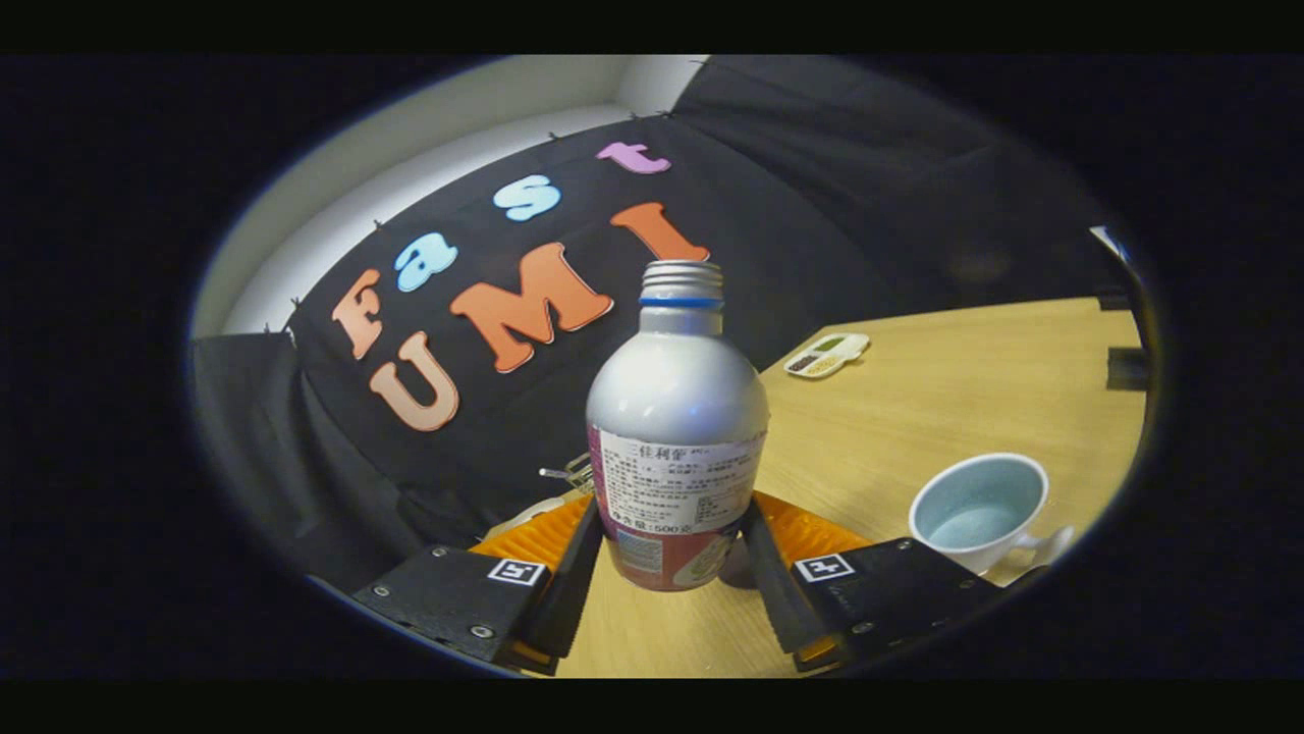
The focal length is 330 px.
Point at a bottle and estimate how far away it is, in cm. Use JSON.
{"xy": [676, 414], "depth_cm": 9.0}
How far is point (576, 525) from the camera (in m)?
0.11
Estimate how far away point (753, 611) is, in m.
0.19
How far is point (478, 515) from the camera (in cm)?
81.2
